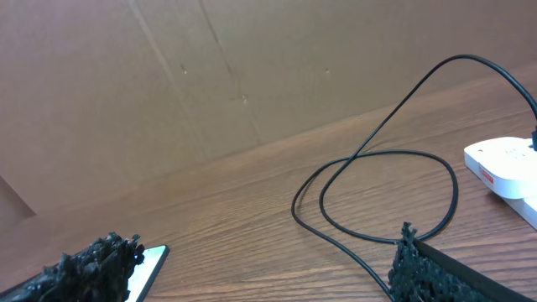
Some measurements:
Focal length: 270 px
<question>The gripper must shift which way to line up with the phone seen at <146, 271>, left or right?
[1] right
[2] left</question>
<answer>2</answer>
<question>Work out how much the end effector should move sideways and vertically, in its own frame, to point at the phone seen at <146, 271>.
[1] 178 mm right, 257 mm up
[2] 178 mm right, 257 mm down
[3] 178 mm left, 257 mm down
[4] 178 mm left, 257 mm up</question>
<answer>3</answer>
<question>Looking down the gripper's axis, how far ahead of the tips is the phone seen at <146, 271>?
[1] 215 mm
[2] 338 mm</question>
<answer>1</answer>
